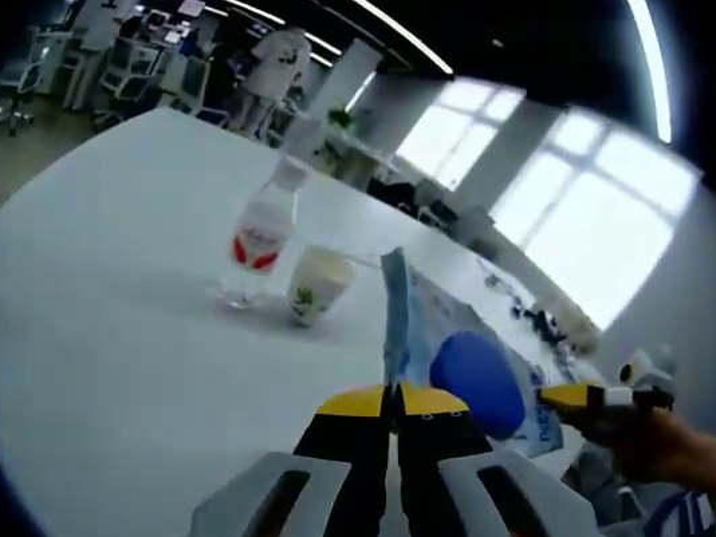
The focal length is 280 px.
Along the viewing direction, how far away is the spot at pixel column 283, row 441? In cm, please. Maybe 21.4 centimetres.
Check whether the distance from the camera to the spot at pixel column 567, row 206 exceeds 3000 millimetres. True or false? False.
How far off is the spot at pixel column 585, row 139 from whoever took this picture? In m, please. Around 1.957 metres.
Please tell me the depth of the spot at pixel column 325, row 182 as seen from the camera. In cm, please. Looks like 98.5 centimetres.
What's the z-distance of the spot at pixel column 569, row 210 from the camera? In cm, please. 207.1 centimetres or so.
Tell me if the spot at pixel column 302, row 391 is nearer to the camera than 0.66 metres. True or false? True.
